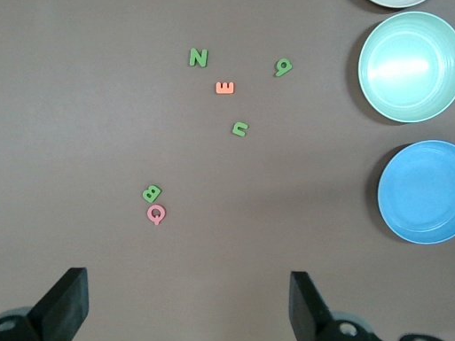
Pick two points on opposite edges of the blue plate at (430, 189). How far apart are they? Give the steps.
Actual span ≈ 19.6 cm
Opposite edges: (429, 141), (429, 243)
Span in pixels = 243 − 141 = 102 px
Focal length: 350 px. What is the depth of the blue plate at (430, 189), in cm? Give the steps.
Depth = focal length × actual span / span in pixels = 350 × 19.6 / 102 = 67.3 cm
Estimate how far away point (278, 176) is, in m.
0.656
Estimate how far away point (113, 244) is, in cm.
66.3
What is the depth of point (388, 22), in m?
0.613
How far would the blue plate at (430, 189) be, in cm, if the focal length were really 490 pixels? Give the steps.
Depth = focal length × actual span / span in pixels = 490 × 19.6 / 102 = 94.2 cm
